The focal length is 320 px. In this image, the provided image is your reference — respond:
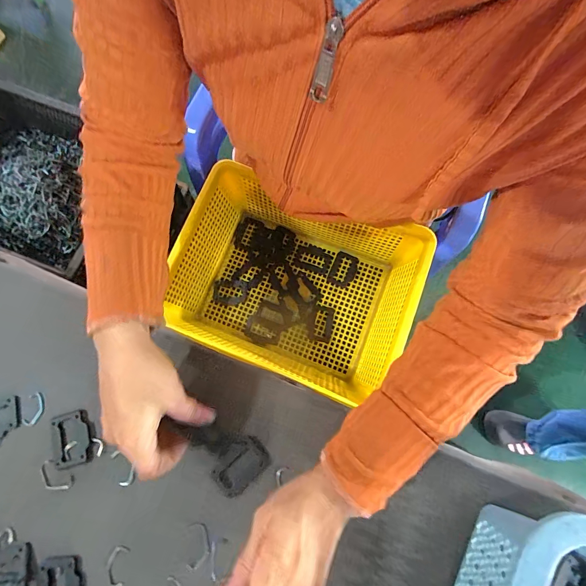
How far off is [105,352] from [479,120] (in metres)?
0.293

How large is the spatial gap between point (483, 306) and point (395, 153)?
144 mm

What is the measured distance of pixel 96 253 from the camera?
26.2cm

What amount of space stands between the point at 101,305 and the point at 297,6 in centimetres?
23.2

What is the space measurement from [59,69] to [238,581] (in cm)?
201.9

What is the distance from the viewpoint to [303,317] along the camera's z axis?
0.481 m

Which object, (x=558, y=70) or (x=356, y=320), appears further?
(x=356, y=320)

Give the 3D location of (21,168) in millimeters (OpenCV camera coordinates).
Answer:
(-424, -195, 498)

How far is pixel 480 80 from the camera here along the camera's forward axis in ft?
0.506

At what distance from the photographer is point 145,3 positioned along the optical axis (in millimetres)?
196

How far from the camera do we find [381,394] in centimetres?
28.3

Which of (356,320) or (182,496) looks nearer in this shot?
(182,496)

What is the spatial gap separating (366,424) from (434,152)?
214mm

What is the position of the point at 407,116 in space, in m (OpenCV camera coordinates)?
(0.066, -0.102, 0.184)

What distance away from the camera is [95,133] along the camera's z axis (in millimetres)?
286

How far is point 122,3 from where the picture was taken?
197 mm

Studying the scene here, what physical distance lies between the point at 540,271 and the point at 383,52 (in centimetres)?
17.3

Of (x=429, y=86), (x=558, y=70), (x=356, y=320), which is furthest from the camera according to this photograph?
(x=356, y=320)

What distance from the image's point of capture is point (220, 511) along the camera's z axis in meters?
0.308

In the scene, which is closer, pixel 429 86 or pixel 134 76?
pixel 429 86

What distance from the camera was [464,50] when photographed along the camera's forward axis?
0.146 metres

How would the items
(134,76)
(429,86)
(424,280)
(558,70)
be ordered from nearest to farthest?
(558,70) < (429,86) < (134,76) < (424,280)

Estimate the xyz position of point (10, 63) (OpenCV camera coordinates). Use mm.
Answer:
(-1245, -1010, 1405)
